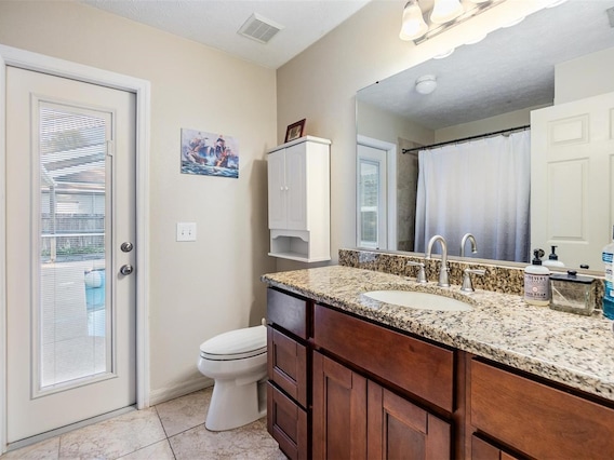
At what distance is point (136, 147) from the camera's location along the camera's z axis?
1.98m

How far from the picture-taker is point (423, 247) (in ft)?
4.92

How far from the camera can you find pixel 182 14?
1.86 m

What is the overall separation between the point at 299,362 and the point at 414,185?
983mm

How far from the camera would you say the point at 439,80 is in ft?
4.67

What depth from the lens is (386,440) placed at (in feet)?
3.05

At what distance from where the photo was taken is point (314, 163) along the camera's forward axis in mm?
1946

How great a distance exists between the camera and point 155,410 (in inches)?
78.1

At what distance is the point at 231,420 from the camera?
5.87 feet

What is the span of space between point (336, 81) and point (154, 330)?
6.43 ft

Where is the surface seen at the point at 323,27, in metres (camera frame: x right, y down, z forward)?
(0.11, -1.26, 1.95)

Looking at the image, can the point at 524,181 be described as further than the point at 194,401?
No

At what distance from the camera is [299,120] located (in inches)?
88.9

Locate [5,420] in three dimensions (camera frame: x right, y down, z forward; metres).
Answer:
(-1.51, 0.96, 1.66)

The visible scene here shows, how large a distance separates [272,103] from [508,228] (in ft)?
6.45

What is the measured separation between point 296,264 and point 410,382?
59.8 inches

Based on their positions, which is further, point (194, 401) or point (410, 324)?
point (194, 401)

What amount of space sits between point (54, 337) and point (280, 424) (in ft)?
4.47

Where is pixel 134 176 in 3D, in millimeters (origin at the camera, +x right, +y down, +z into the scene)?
(-1061, -331, 1996)

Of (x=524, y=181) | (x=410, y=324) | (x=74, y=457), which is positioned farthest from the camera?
(x=74, y=457)

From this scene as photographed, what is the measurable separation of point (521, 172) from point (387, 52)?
3.12 ft

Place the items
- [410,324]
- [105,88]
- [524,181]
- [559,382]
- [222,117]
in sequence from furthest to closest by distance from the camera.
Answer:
[222,117] → [105,88] → [524,181] → [410,324] → [559,382]
